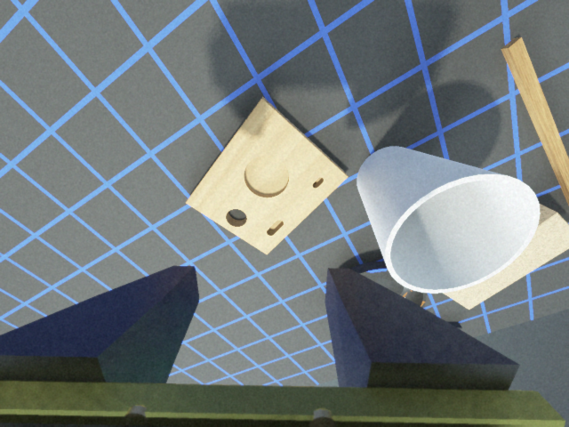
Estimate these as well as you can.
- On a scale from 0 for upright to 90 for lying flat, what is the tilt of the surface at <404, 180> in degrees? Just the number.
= 7
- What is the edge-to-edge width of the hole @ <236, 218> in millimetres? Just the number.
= 21
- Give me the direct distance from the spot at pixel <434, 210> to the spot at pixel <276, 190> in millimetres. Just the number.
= 137
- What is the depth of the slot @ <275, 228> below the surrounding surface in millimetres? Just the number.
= 11
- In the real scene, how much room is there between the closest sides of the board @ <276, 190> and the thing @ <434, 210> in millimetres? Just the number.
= 11
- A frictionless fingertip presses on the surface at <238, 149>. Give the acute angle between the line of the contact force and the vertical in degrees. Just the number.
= 0
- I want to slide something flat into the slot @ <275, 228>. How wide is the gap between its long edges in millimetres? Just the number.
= 8
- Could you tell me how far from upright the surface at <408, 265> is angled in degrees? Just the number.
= 7
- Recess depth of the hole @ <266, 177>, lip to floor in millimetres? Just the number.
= 7
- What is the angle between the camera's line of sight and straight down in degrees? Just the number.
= 30
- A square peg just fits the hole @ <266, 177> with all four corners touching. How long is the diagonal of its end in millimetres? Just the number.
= 40
